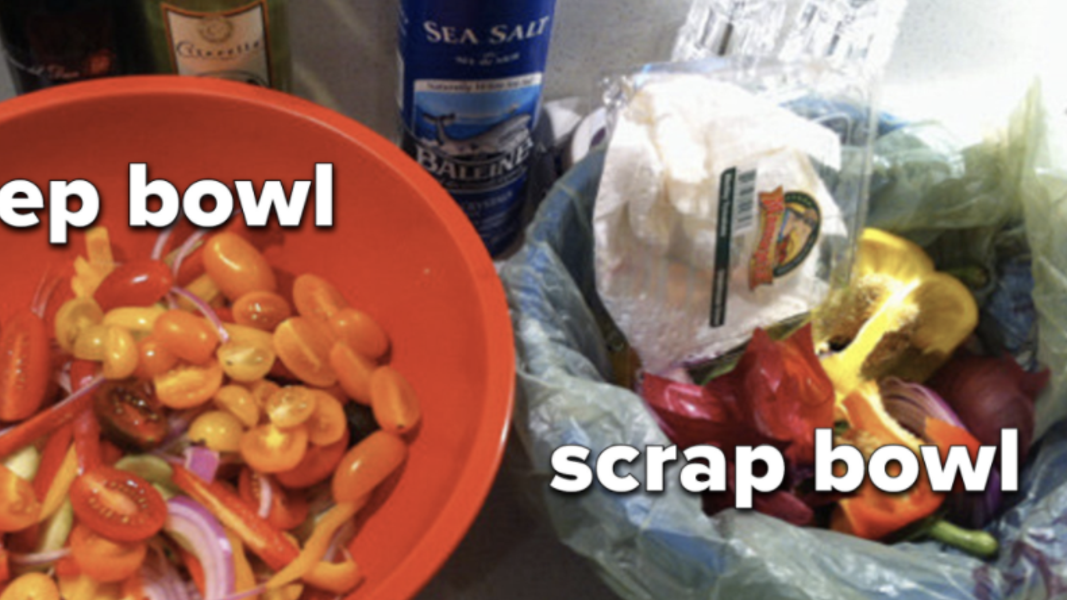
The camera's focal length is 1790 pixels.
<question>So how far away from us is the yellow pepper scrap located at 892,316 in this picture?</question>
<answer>29.4 inches</answer>
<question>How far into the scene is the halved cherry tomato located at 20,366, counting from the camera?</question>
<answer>27.4 inches</answer>
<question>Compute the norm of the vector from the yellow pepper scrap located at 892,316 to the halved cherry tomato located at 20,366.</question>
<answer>14.0 inches</answer>
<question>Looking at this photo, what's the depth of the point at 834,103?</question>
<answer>28.9 inches</answer>
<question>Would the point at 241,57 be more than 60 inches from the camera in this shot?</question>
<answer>No</answer>
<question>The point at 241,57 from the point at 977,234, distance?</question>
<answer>12.7 inches</answer>
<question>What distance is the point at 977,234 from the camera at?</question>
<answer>30.2 inches</answer>
